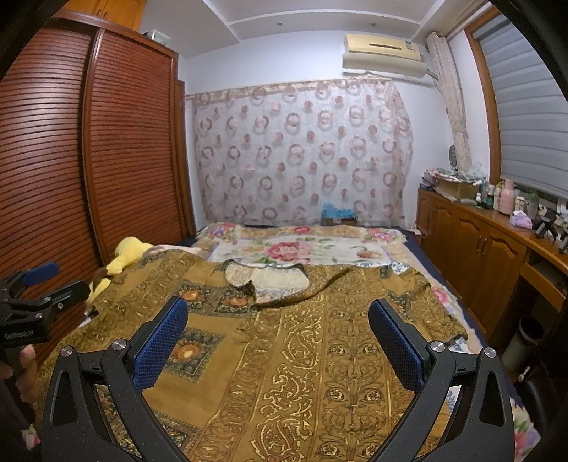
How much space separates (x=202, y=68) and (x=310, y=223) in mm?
2213

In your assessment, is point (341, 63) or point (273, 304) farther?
point (341, 63)

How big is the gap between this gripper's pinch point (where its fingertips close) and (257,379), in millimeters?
167

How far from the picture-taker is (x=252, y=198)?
7.434ft

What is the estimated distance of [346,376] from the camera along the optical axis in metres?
0.212

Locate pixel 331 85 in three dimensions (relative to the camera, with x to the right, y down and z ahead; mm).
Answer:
(522, -1472, 1740)

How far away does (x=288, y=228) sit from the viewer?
1.585 metres

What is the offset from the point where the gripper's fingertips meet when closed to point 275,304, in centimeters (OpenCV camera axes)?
(-0.5, 7.6, 21.9)

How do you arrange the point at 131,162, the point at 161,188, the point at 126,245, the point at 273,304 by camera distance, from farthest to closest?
the point at 161,188 > the point at 131,162 > the point at 126,245 > the point at 273,304

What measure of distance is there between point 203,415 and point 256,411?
2.29 inches

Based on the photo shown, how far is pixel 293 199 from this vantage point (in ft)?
7.208

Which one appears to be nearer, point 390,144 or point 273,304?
point 273,304

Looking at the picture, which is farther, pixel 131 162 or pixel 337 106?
pixel 337 106

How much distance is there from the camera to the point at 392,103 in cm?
166.0

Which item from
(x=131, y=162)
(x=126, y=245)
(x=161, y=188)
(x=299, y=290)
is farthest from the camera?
(x=161, y=188)

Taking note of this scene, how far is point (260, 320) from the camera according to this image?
0.324 metres

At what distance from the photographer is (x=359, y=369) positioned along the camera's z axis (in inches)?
8.62

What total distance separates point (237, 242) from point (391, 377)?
4.283 feet

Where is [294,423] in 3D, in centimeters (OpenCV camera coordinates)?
(1.7, 18.8, 15.8)

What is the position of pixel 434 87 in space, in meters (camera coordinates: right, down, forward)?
(1.672, -1.576, 1.469)

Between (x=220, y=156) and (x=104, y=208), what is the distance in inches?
62.50

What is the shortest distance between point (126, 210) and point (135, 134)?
1.372 feet

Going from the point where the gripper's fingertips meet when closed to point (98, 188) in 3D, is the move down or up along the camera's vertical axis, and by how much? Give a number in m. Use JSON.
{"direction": "up", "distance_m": 0.247}

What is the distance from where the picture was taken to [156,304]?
1.175 ft

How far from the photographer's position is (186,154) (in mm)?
2119

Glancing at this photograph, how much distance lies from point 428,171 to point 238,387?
2.163 metres

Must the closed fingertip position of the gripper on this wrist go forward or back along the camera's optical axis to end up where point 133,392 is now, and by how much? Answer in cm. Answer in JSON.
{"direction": "back", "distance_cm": 8.9}
